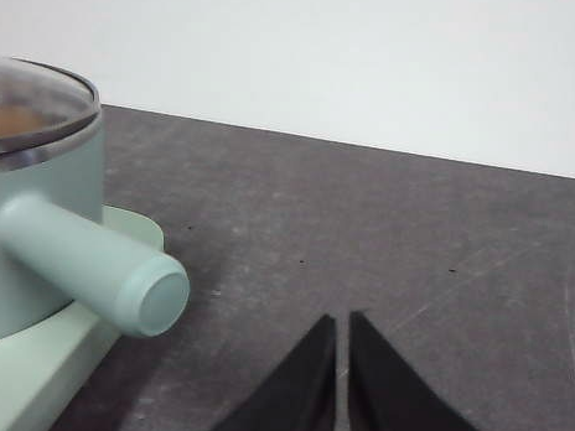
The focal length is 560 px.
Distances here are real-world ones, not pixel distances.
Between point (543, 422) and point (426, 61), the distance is 18.6 inches.
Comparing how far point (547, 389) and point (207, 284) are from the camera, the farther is point (207, 284).
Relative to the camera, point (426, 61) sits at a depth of 26.4 inches.
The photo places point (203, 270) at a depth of 16.9 inches.
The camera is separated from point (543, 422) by 12.4 inches.
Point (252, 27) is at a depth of 27.4 inches.
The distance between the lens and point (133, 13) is 28.2 inches.
